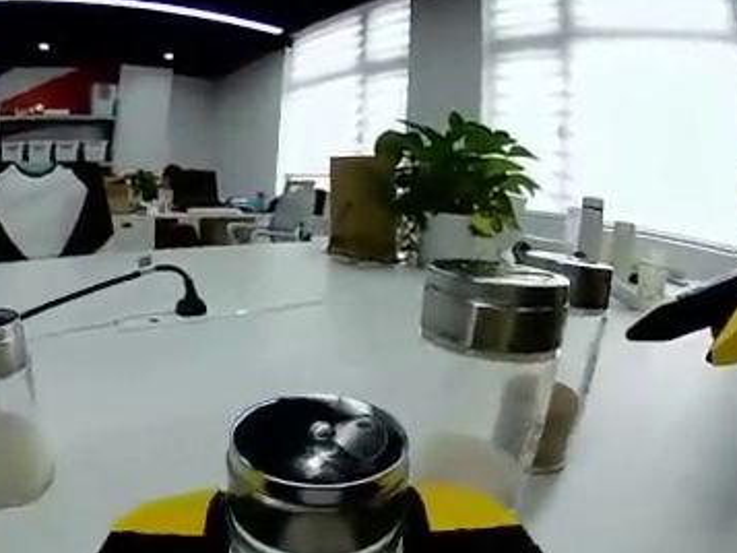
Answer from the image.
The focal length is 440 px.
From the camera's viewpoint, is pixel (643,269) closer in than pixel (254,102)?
Yes
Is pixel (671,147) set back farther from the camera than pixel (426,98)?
No
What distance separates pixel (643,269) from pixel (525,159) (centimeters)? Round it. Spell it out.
One hundred eighty-nine centimetres
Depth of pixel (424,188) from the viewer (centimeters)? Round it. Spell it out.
Ninety-four centimetres
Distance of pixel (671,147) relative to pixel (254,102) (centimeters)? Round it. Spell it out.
Four hundred fourteen centimetres
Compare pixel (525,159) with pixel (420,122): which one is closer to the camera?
Pixel (525,159)
